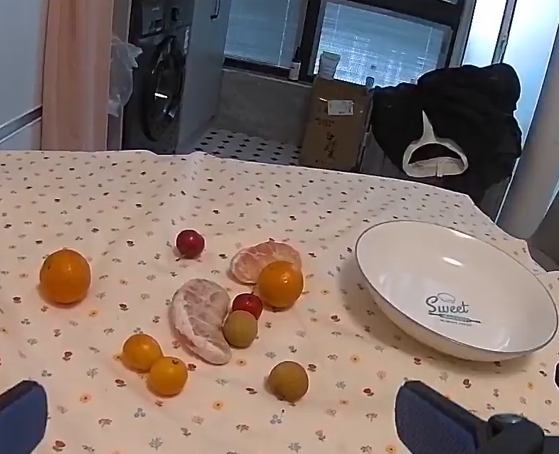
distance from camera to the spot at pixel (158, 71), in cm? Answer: 192 centimeters
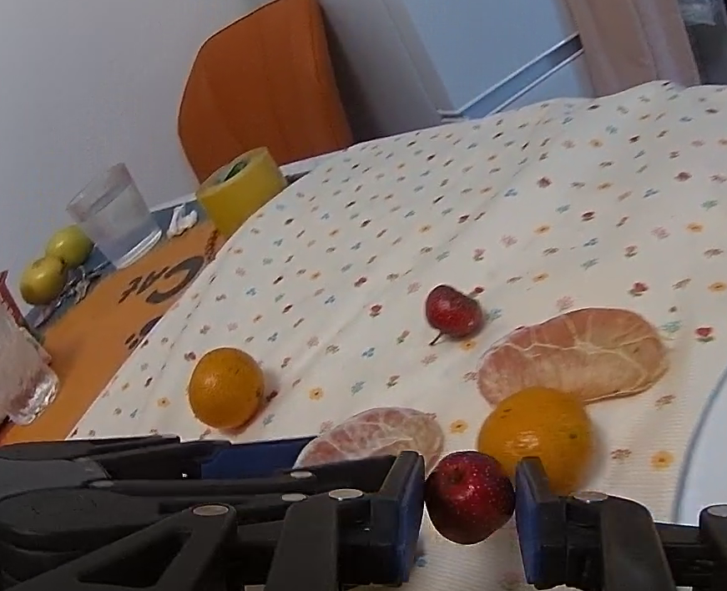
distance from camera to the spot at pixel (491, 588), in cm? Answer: 18 centimeters
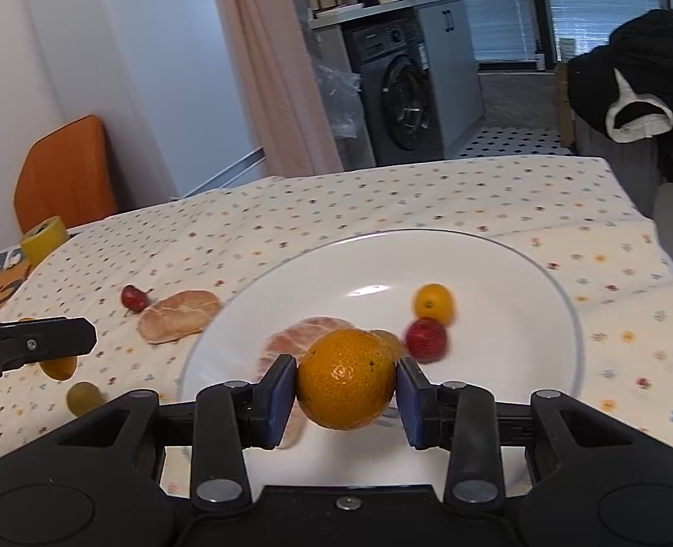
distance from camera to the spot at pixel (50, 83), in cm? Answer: 112 centimeters
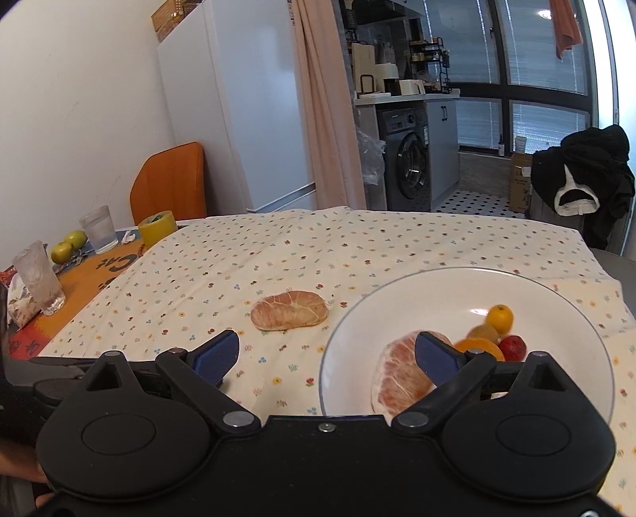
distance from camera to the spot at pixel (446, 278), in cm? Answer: 24 centimeters
